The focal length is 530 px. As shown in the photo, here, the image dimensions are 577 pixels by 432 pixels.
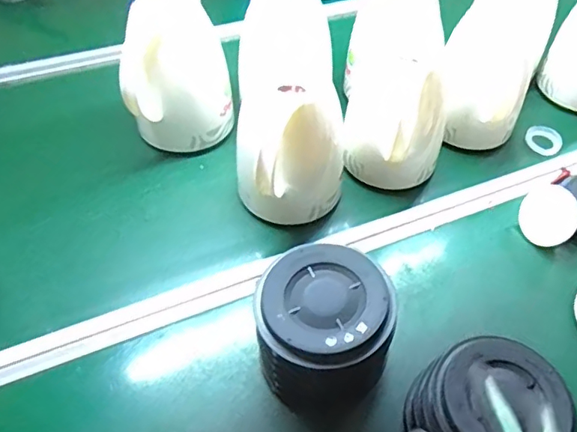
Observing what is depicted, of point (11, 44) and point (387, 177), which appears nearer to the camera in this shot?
point (387, 177)

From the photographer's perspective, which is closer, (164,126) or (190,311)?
(190,311)

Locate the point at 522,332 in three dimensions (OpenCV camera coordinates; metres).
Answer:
(0.307, 0.153, 0.671)

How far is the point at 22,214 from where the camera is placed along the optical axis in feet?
2.50

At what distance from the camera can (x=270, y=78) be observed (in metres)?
0.82

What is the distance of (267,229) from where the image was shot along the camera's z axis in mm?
774

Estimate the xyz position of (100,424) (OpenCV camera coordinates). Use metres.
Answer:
(-0.209, 0.235, 0.610)

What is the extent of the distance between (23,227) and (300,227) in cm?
37.5

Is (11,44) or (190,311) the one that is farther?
(11,44)

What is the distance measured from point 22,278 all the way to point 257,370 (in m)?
0.33

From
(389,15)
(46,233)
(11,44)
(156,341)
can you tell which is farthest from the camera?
(11,44)

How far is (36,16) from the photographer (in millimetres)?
1107

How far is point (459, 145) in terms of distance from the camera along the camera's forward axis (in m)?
0.86

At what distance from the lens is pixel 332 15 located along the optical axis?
867mm

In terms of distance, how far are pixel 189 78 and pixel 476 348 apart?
53.1cm

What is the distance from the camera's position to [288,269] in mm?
564

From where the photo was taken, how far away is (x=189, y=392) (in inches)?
24.47

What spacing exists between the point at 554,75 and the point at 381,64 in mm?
359

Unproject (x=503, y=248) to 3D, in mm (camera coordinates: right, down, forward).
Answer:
(315, 47, 753)

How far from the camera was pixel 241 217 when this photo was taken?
2.559 feet

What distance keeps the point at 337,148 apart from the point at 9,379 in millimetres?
485

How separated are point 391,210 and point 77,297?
45.6 centimetres

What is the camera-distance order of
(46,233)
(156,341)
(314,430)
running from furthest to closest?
1. (46,233)
2. (156,341)
3. (314,430)
